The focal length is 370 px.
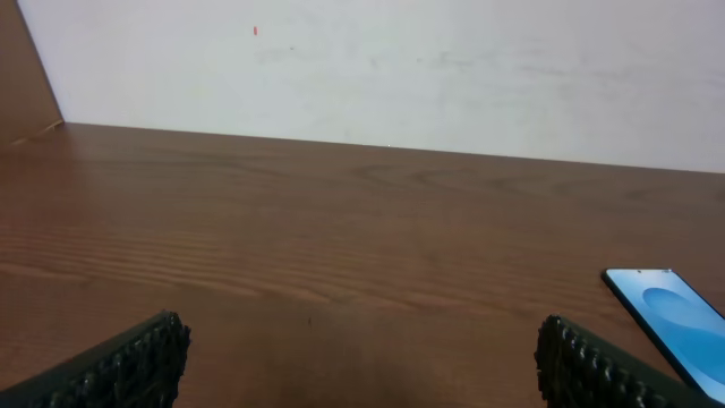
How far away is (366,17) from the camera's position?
0.52 m

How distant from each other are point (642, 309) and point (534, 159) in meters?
0.34

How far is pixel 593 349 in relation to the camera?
74 millimetres

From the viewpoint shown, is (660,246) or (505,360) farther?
(660,246)

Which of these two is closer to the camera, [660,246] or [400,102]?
[660,246]

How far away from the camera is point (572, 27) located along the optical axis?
510mm

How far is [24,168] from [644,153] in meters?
0.91

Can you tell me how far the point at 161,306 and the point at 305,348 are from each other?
128mm

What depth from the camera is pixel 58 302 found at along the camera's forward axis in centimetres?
29.7

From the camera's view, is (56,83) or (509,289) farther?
(56,83)

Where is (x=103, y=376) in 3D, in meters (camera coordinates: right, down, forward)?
(-0.048, 0.031, 0.066)

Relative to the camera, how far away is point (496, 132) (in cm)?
59.1

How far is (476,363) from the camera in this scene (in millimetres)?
275

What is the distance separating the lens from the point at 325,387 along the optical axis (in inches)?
9.92

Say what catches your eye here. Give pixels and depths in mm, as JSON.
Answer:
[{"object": "phone", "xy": [674, 323], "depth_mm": 310}]

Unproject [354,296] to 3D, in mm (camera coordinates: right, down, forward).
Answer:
(-11, 81, 324)

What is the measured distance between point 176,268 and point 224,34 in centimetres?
36.7

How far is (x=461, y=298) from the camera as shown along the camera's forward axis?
0.33m
